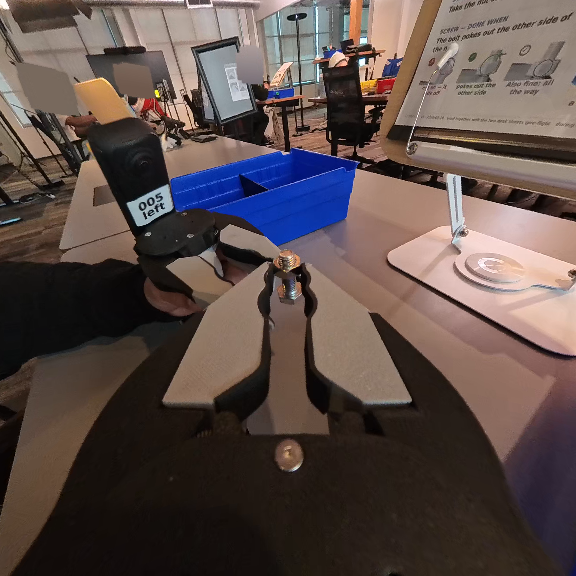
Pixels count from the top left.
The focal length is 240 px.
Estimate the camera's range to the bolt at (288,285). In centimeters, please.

about 15.5 cm

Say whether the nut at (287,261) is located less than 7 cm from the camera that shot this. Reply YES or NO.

NO

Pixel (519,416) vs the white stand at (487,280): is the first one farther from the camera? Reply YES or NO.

NO

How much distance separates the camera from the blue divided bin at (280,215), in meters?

about 0.389 m

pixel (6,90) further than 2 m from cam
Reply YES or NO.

YES

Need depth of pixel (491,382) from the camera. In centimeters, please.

about 21.5 cm

